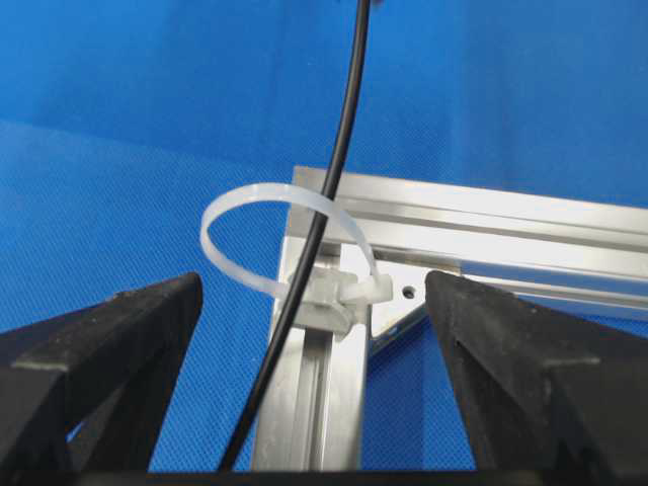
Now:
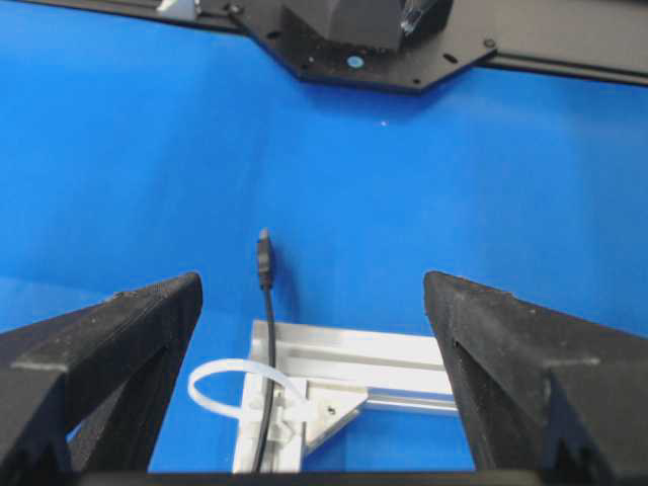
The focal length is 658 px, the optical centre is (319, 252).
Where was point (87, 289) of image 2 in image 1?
[65, 129]
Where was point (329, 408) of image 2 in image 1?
[404, 289]
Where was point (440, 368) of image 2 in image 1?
[566, 239]
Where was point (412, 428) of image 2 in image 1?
hidden
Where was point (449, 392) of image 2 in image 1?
[580, 273]
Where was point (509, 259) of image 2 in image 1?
[641, 113]
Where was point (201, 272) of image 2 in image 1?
[221, 114]
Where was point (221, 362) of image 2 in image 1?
[252, 189]
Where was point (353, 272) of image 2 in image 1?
[429, 122]
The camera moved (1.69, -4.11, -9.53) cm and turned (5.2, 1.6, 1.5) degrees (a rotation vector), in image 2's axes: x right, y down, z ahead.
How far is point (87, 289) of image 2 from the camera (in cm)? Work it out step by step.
In image 1: (65, 129)
Lens distortion: small
Without the rotation = (65, 129) rotated by (-5.2, -1.6, -1.5) degrees = (45, 196)
Parallax in y = 196 - 289 = -93 px
Pixels from centre = 196 - 252 = -56 px
Depth = (focal length * move down - pixels from centre * move ahead) / parallax = (658 * (-4.11) - (-56) * (-9.53)) / (-93) = (-2704.38 - 533.68) / (-93) = -3238.06 / (-93) = 34.8 cm
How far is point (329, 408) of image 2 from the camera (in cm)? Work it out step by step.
In image 1: (404, 289)
Lens distortion: small
Without the rotation = (404, 289) rotated by (-5.2, -1.6, -1.5) degrees = (388, 347)
Parallax in y = 347 - 408 = -61 px
Pixels from centre = 347 - 252 = 95 px
Depth = (focal length * move down - pixels from centre * move ahead) / parallax = (658 * (-4.11) - 95 * (-9.53)) / (-61) = (-2704.38 - (-905.35)) / (-61) = -1799.03 / (-61) = 29.5 cm
